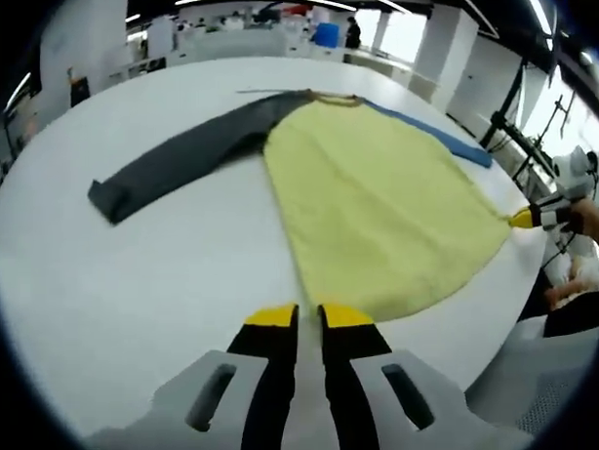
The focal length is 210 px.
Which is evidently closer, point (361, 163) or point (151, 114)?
point (361, 163)

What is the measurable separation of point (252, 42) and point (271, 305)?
3.708 feet

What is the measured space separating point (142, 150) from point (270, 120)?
197mm

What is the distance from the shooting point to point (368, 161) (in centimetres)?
25.2

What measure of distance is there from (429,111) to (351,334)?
2.477ft

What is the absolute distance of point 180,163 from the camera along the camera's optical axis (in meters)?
0.209

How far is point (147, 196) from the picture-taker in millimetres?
175

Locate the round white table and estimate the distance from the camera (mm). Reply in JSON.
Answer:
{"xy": [133, 270], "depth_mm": 129}

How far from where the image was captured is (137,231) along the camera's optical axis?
0.150 metres

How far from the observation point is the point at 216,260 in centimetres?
15.0

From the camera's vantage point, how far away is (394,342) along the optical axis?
12.5cm

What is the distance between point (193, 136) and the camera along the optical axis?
24.4 centimetres

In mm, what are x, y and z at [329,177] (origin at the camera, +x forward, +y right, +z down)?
(221, 32, -52)

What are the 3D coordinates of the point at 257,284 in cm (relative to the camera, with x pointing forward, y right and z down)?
(14.4, -3.1, 4.3)

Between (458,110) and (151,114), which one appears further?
(458,110)

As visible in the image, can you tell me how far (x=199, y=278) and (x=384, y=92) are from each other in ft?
2.370

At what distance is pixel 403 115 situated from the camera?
411 millimetres

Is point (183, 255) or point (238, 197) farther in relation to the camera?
point (238, 197)
